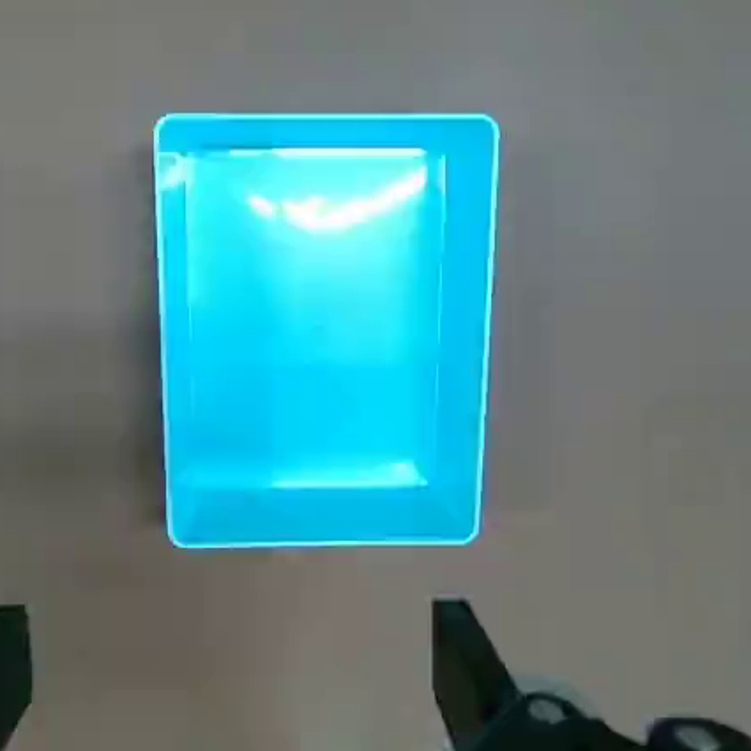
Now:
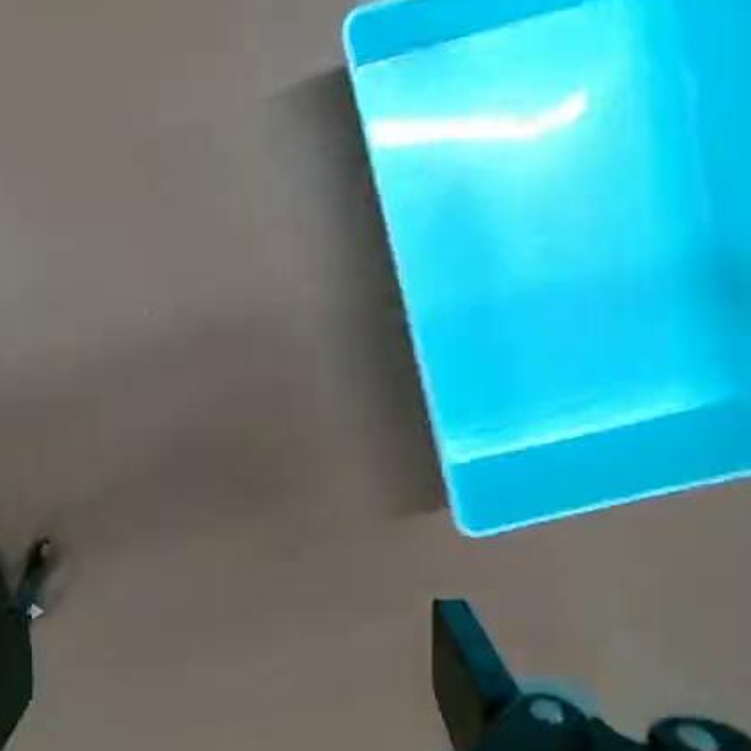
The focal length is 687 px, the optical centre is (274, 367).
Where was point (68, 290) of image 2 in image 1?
out of view
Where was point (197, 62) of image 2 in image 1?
[54, 109]
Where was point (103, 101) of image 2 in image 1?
out of view
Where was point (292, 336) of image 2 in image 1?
[87, 351]
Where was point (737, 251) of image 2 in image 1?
[444, 370]
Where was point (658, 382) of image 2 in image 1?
[373, 458]
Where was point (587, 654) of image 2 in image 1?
[277, 666]
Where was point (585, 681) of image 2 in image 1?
[271, 688]
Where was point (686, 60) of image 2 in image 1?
[439, 213]
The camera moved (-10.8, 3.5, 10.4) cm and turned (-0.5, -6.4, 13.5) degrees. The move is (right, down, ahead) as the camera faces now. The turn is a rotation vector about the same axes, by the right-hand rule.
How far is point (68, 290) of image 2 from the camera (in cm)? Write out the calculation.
In image 1: out of view, so can't triangulate
Estimated depth ≈ 50.7 cm
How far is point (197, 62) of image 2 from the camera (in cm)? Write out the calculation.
In image 1: (54, 109)
Lens distortion: small
Corrected for the turn = (54, 109) rotated by (0.5, 6.4, -13.5) degrees = (82, 159)
Shift in x = 82 - 197 = -115 px
Pixels from centre = 82 - 274 = -192 px
Depth = (focal length * move right - pixels from centre * move ahead) / shift = (687 * (-10.8) - (-192) * 10.4) / (-115) = (-7419.6 - (-1996.8)) / (-115) = -5422.8 / (-115) = 47.2 cm
